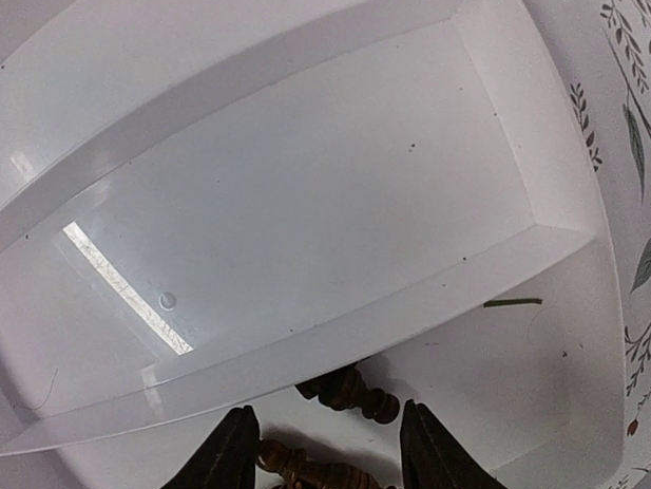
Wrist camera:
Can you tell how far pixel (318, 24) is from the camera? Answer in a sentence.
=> I'd say 10.2 centimetres.
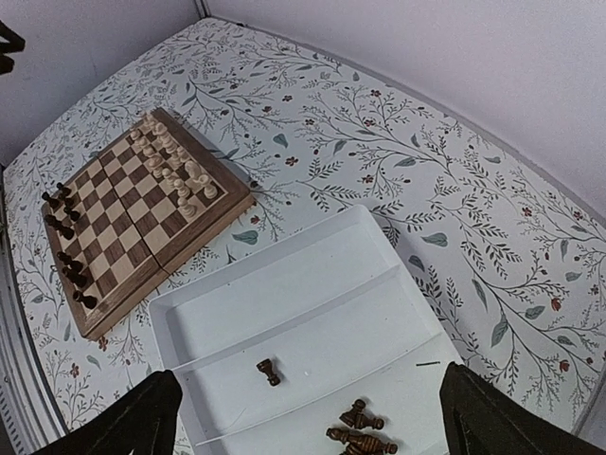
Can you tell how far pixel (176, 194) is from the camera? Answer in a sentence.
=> I'd say 40.2 centimetres.
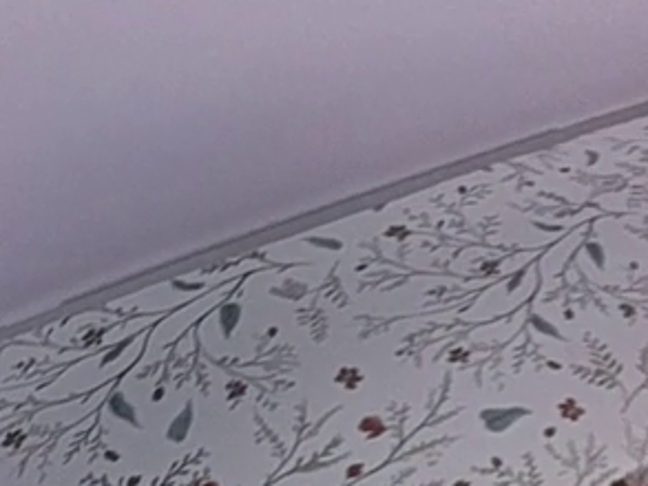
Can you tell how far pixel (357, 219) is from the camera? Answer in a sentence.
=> I'd say 58.5 centimetres.
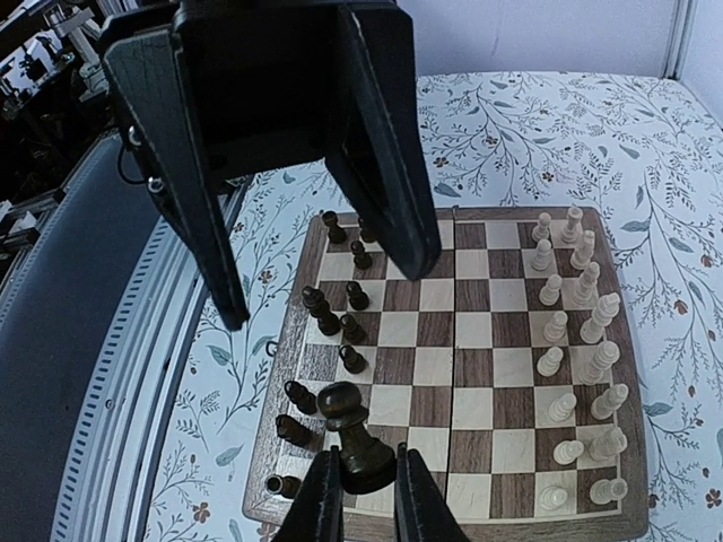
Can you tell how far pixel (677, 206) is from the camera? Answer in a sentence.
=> I'd say 32.7 centimetres.
